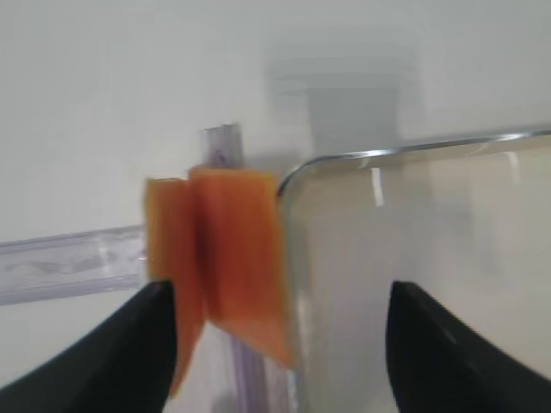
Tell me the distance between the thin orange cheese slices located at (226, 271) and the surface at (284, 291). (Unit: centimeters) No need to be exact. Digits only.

4

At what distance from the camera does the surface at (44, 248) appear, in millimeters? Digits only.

267

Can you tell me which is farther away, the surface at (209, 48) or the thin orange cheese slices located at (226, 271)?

surface at (209, 48)

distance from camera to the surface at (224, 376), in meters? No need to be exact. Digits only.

0.28

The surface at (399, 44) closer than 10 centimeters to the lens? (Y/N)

N.

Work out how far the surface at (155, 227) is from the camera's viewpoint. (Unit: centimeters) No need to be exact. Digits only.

18

